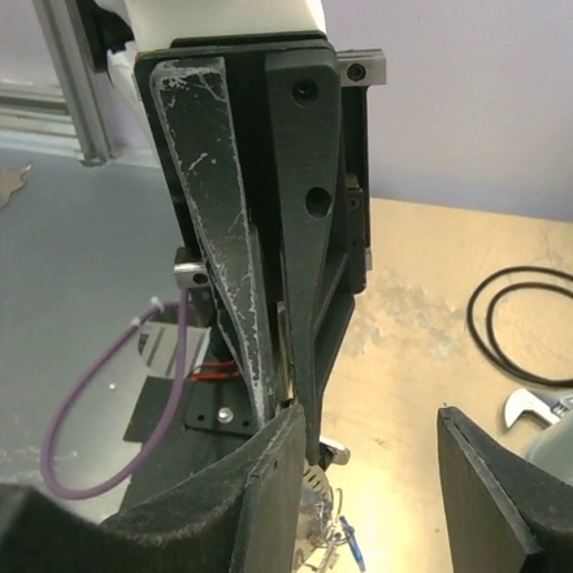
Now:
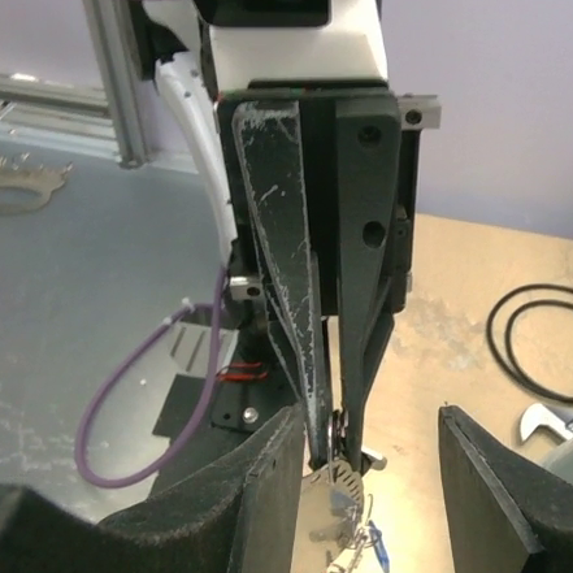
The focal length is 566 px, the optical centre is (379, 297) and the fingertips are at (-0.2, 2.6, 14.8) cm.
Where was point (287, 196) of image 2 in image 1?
[219, 164]
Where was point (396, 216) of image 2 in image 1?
[346, 184]
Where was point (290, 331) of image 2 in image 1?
[232, 315]
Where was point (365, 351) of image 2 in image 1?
[319, 334]
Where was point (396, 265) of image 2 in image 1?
[352, 241]
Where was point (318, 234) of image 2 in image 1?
[257, 206]
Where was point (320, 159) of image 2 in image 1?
[252, 120]
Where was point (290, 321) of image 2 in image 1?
[230, 303]
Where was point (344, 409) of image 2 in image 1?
[294, 397]
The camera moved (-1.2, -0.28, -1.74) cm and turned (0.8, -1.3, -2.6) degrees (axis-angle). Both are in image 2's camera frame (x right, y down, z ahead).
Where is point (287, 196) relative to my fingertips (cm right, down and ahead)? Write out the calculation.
In image 1: (219, 164)
Lens distortion: small
With the camera's turn undone = (219, 164) rotated by (-0.8, 1.3, 2.6) degrees = (239, 166)
Disparity in x = 239 - 287 = -48 px
Pixels from centre = 239 - 379 = -140 px
Depth = (focal length · move right - pixels from centre · move ahead) / disparity = (566 · (-1.2) - (-140) · (-1.74)) / (-48) = (-679.2 - 243.6) / (-48) = -922.8 / (-48) = 19.2 cm
Right of the camera = (x - centre x) · depth / focal length = (287 - 379) · 19.2 / 566 = -3.1 cm
Down from the camera = (y - centre y) · depth / focal length = (196 - 297) · 19.2 / 566 = -3.4 cm
Offset = (right, down, depth) - fingertips = (-3.1, -3.4, 19.2) - (-0.2, 2.6, 14.8) = (-2.9, -6.0, 4.4) cm
Would the fingertips close on that exact spot? no
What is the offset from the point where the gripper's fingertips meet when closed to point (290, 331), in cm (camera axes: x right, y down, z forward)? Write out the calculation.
In image 1: (232, 315)
Lens distortion: small
With the camera's turn undone = (232, 315) rotated by (-0.8, 1.3, 2.6) degrees = (245, 316)
Disparity in x = 245 - 290 = -45 px
Pixels from centre = 245 - 379 = -134 px
Depth = (focal length · move right - pixels from centre · move ahead) / disparity = (566 · (-1.2) - (-134) · (-1.74)) / (-45) = (-679.2 - 233.16) / (-45) = -912.36 / (-45) = 20.3 cm
Right of the camera = (x - centre x) · depth / focal length = (290 - 379) · 20.3 / 566 = -3.2 cm
Down from the camera = (y - centre y) · depth / focal length = (331 - 297) · 20.3 / 566 = 1.2 cm
Offset = (right, down, depth) - fingertips = (-3.2, 1.2, 20.3) - (-0.2, 2.6, 14.8) = (-3.0, -1.4, 5.5) cm
Would the fingertips close on that exact spot? no
